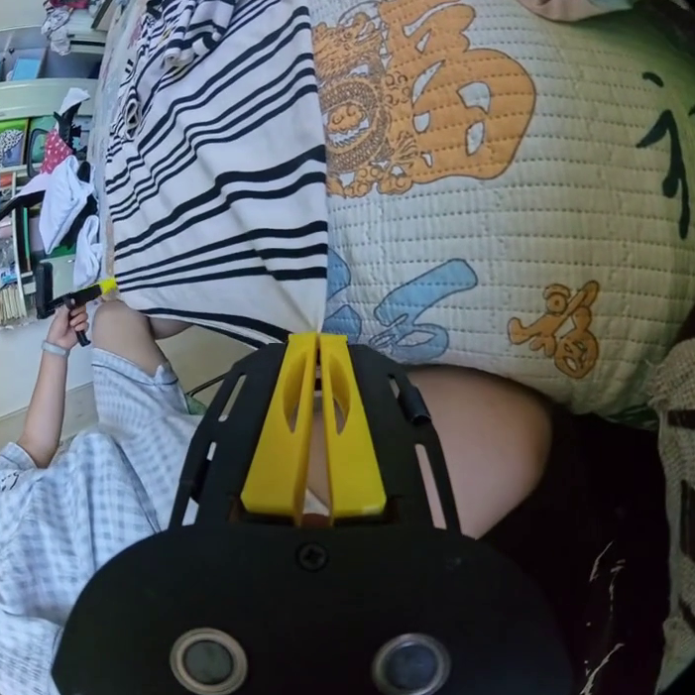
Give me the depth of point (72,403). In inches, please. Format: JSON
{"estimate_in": 60.2}

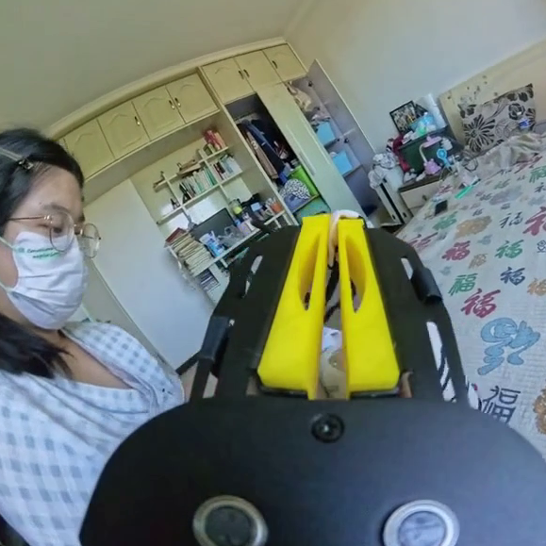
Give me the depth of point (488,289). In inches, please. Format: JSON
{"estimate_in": 21.1}

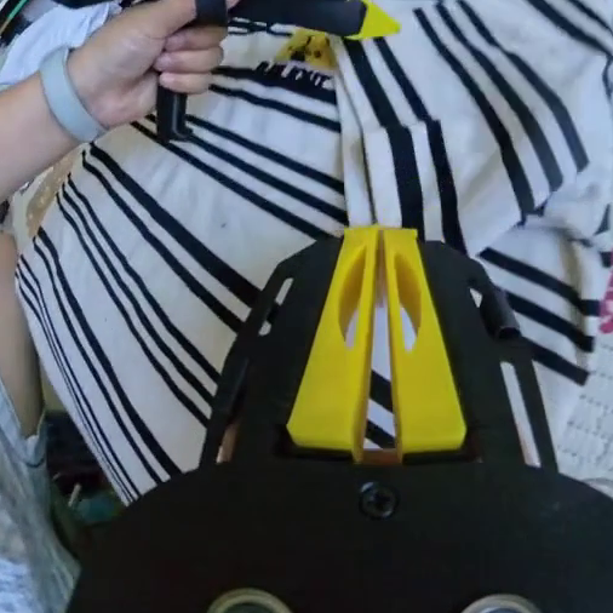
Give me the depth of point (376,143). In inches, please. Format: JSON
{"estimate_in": 6.2}

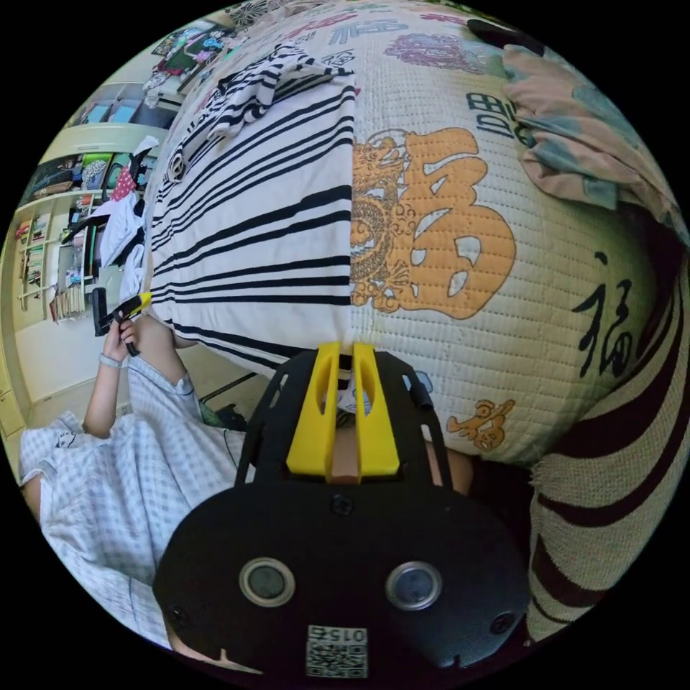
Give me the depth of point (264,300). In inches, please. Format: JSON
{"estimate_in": 7.2}

